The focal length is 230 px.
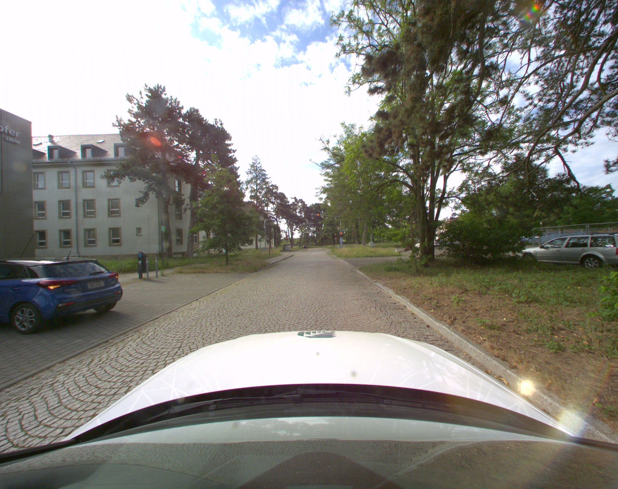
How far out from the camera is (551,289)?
14.4ft

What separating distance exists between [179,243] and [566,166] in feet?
117

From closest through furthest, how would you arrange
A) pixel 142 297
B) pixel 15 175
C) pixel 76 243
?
pixel 142 297
pixel 15 175
pixel 76 243

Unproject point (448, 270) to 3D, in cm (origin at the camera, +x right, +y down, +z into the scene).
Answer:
(581, 115, 996)

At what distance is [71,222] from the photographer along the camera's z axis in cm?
2758

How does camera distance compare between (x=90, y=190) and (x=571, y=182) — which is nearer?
(x=571, y=182)

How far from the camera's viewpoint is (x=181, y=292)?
8580 millimetres

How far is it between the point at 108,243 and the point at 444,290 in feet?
115

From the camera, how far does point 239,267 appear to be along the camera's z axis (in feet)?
49.3

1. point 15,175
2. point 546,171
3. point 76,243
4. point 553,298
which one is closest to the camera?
point 553,298

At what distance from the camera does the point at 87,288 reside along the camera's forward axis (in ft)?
17.6

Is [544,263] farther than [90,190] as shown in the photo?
No

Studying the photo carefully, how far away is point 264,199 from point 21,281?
175 feet

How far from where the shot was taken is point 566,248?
989 cm

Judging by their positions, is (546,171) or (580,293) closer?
(580,293)

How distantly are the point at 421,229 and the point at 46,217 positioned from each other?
1597 inches

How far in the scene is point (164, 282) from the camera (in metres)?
11.0

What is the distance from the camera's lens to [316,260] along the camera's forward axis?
20.9 meters

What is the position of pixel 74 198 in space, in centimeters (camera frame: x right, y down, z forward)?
(-2852, -528, 2759)

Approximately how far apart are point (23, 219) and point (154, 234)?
12393 millimetres

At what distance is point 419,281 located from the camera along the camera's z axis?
21.3 feet

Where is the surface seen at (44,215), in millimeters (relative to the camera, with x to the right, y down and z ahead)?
(-33608, -3446, 28898)

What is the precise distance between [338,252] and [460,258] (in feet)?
60.9
